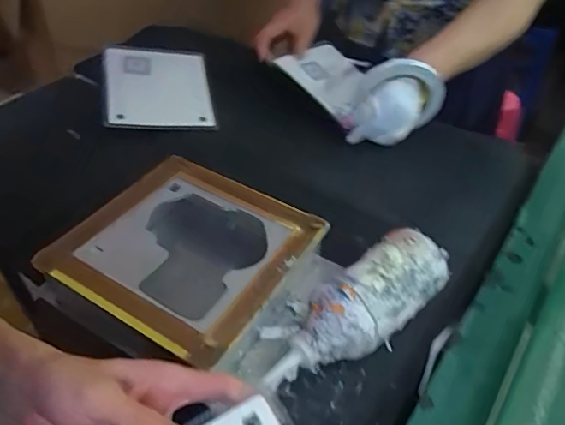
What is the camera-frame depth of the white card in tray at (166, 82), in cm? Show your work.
Edge pixels: (103, 88), (209, 88)
Real size parallel to the image plane ≈ 15.7 cm
Size in pixels = 209 - 103 = 106 px
Focal length ≈ 480 px
Depth = focal length · real size / size in pixels = 480 · 15.7 / 106 = 71.1 cm
